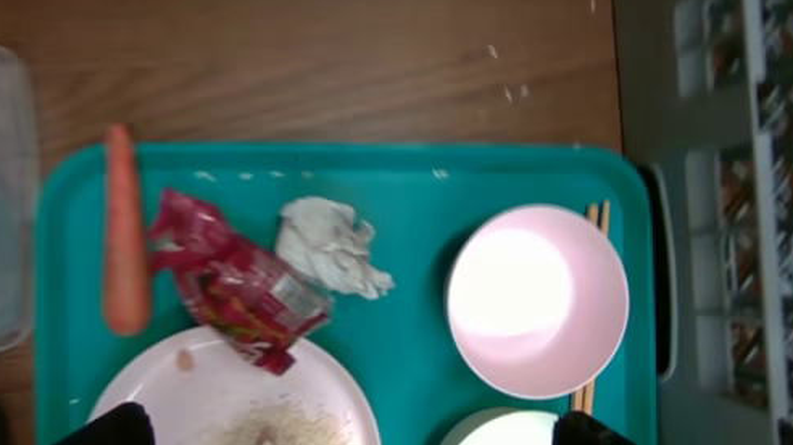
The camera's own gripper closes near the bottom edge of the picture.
(1) At what distance from the camera does the white tissue at 323,237 appear (inches)? Answer in JSON.
Solution: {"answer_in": 12.5}
(2) Report the distance the plate at 197,399 lies ahead of the fingertips along the gripper's heading. [inches] Answer in JSON.
Solution: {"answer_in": 7.5}
(3) How deep is the red wrapper at 247,295 relative to the fingertips, in the gripper's pointing direction (inches)? Answer in JSON.
Solution: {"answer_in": 8.2}
(4) does the gripper's pointing line pass within 1 inch of the white tissue at 323,237
Answer in JSON.
Solution: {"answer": false}
(5) Tell me whether the red wrapper at 247,295 sits left of the fingers. Answer in JSON.
Solution: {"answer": true}
(6) lateral delta fingertips to the plate at 197,399
[inches] Answer in JSON. Use signs: + is right.
Solution: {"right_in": -4.0}
